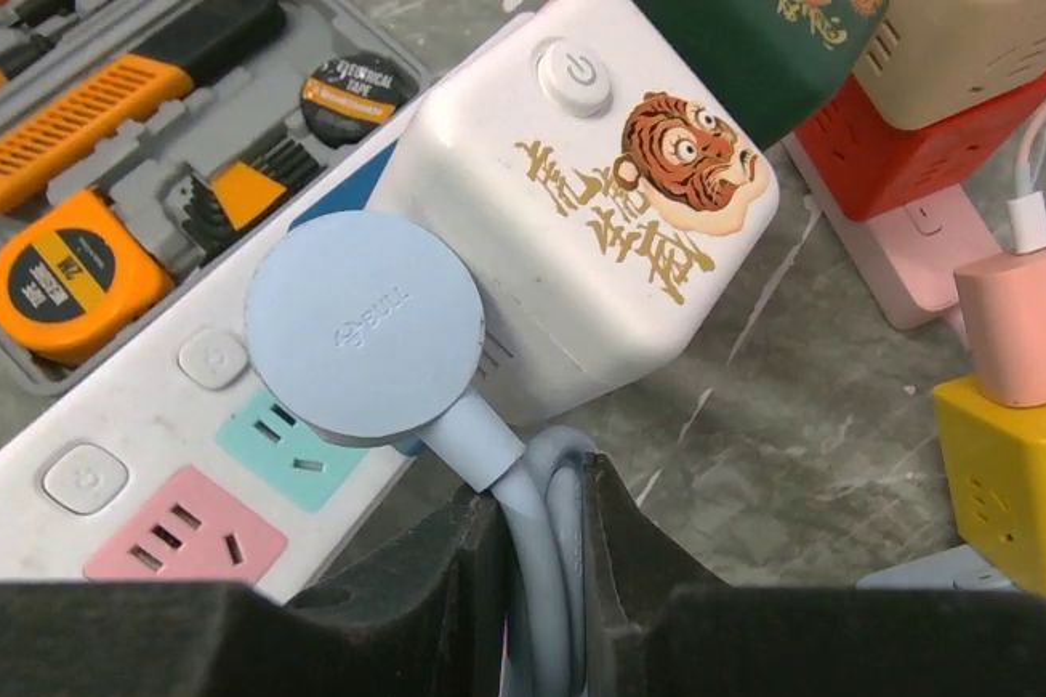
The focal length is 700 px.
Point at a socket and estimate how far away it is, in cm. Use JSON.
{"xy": [125, 483], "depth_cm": 17.2}
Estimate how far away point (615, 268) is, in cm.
11.0
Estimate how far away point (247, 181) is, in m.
0.291
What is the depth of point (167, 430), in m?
0.179
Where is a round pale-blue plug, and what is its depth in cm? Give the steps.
Location: (366, 329)
Edges: (280, 241), (448, 409)
Span in pixels = √((448 − 280)² + (409 − 241)²) = 238 px
True span ≈ 3.7 cm
Depth = focal length × true span ÷ span in pixels = 700 × 3.7 ÷ 238 = 10.9 cm
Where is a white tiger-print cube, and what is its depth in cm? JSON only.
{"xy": [590, 210], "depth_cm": 11.1}
